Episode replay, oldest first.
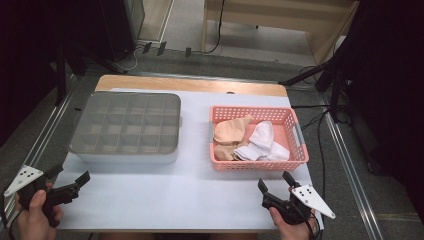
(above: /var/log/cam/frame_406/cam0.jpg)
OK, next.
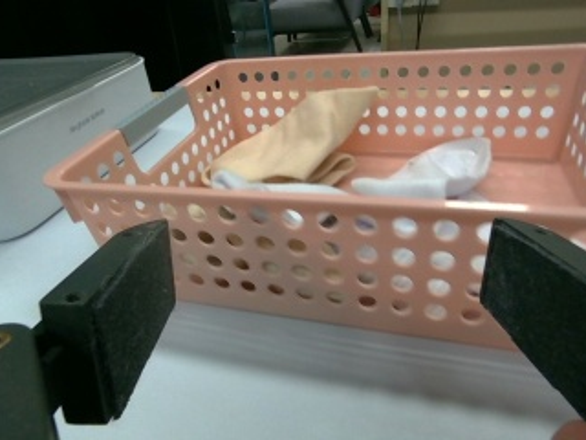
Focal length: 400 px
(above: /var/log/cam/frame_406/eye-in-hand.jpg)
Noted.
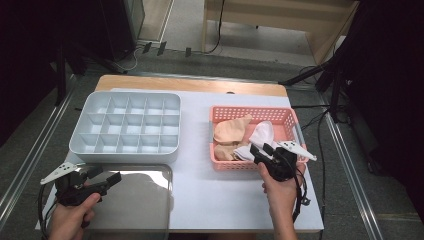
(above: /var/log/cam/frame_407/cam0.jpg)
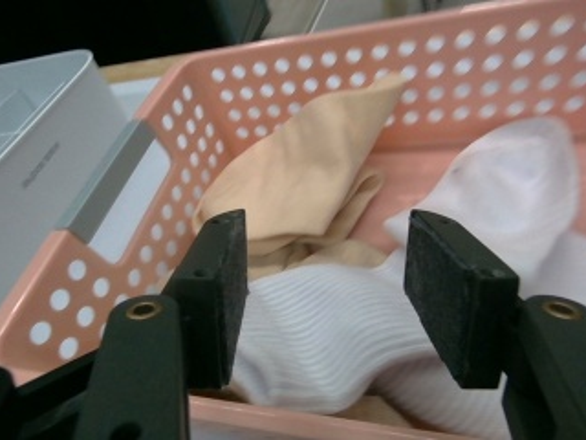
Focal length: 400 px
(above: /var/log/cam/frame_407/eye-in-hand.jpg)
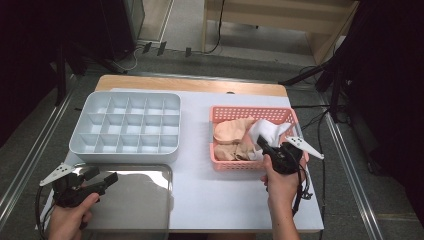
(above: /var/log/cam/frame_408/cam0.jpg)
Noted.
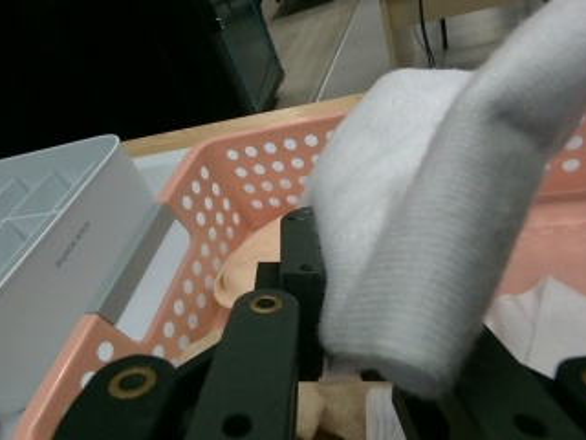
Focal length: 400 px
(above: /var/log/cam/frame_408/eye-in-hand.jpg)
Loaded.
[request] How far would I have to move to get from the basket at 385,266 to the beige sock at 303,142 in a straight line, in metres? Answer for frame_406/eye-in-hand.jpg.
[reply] 0.153
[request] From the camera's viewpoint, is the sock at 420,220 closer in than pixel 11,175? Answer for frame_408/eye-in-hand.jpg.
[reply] yes
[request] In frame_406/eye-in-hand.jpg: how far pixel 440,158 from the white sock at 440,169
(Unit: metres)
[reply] 0.018
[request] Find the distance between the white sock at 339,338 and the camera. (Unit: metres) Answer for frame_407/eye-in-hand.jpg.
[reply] 0.164
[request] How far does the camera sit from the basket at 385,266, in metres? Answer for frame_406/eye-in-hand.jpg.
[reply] 0.167
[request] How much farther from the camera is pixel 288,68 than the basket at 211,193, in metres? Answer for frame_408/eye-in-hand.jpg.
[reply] 2.073
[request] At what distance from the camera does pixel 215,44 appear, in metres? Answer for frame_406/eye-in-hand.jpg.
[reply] 1.507
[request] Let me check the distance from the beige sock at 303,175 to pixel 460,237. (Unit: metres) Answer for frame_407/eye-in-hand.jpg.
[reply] 0.145
